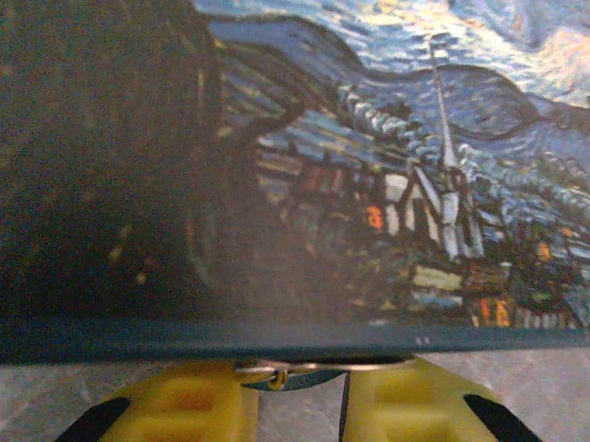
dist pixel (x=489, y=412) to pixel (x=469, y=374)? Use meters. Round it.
About 0.11 m.
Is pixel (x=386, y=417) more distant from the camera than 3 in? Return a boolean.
False
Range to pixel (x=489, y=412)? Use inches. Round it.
Roughly 2 in.
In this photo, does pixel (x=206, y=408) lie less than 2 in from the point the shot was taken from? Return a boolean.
False
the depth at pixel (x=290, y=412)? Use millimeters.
Close to 114 mm.
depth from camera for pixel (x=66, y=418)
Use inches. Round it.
About 3 in.
